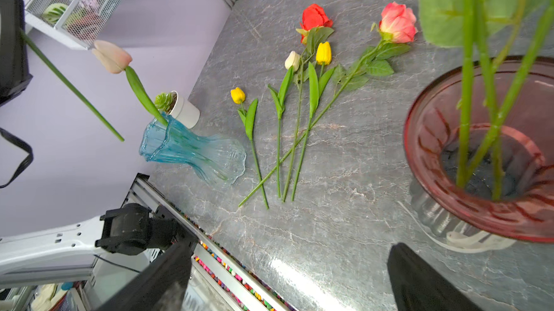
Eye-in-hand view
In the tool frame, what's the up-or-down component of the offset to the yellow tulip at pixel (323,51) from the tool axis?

Up 0.041 m.

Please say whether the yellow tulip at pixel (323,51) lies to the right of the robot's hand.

Yes.

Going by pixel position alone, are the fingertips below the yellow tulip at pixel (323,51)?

Yes.

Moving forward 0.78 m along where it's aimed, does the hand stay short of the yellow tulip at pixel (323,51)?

No.

